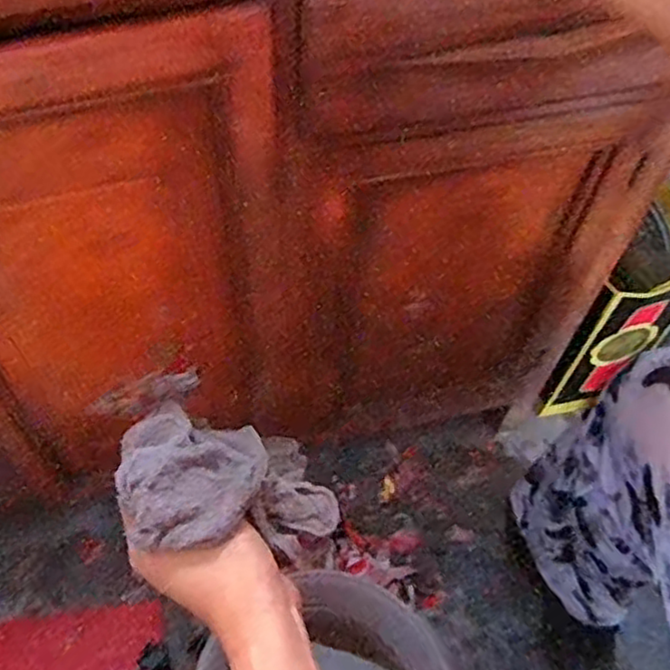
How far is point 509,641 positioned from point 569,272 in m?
0.49

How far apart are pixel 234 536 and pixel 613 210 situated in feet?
1.71

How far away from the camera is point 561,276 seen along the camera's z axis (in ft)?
2.57

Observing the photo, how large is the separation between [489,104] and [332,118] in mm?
122

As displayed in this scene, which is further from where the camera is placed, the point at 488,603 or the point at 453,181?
the point at 488,603

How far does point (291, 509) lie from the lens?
43.0 centimetres

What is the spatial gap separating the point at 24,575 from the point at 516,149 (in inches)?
31.97

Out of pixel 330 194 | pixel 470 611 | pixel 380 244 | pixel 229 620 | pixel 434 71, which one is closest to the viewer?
pixel 229 620

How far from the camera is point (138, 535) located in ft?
1.25

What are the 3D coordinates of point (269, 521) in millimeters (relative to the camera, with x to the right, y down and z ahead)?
(-42, 117, 433)

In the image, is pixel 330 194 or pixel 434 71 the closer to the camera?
pixel 434 71

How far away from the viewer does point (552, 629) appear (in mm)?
931

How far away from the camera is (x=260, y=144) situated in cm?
51.7

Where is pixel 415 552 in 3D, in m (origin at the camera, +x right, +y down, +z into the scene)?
(0.110, 0.306, 0.987)

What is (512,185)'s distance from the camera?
63.2 cm

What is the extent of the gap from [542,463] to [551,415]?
11.21 inches

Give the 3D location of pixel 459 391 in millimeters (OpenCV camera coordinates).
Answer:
(156, 71, 894)

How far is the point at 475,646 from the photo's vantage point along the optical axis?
36.46 inches

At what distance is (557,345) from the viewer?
875 millimetres

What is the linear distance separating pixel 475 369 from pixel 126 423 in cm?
42.9

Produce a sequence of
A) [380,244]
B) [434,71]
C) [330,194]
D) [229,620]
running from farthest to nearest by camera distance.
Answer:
1. [380,244]
2. [330,194]
3. [434,71]
4. [229,620]

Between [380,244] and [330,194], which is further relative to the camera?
[380,244]

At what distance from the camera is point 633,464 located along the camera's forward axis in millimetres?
587
